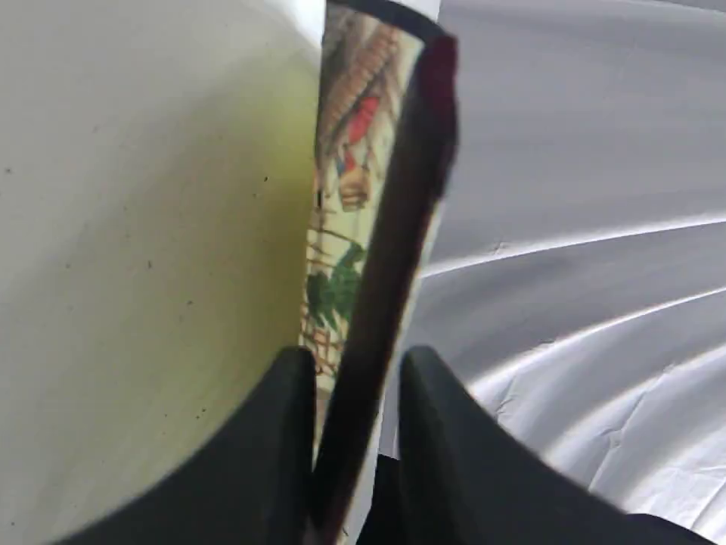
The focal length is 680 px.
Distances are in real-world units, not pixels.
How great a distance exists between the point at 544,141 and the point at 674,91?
22.6 cm

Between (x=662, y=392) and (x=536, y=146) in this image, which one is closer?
(x=536, y=146)

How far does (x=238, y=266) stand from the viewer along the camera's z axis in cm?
24.9

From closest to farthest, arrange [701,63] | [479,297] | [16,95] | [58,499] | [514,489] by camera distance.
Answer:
[514,489], [16,95], [58,499], [701,63], [479,297]

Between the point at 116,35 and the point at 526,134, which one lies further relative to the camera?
the point at 526,134

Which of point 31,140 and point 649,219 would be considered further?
point 649,219

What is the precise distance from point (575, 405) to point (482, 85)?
875mm

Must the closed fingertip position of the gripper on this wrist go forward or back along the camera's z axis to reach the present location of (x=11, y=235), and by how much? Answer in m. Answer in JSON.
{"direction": "forward", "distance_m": 0.023}

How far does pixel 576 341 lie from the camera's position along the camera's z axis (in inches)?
61.13

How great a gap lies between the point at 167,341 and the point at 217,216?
0.043 meters

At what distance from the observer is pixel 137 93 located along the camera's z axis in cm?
16.5

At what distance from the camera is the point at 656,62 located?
1.121m

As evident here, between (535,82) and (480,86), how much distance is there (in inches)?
3.79

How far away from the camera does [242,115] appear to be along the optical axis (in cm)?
21.7

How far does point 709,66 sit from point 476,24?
15.04 inches

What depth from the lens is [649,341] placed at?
4.885 ft

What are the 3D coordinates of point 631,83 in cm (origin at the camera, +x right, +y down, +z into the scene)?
(45.5, -32.0, 115.1)

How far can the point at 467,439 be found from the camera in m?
0.086

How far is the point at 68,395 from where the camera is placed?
0.181 metres

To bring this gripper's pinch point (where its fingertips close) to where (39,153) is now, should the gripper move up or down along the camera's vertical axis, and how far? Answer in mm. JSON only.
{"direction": "up", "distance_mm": 48}

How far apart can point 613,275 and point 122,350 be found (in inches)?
52.38

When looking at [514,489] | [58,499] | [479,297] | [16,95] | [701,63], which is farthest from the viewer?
[479,297]

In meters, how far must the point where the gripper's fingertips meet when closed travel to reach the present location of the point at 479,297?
1.437

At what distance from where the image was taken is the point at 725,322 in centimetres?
139.8

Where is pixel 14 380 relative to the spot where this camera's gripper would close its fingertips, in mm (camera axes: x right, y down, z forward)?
(-81, 3, 38)

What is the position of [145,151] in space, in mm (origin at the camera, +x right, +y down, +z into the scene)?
(-57, -31, 175)

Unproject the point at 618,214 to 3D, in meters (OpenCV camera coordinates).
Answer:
(0.482, -0.110, 1.292)
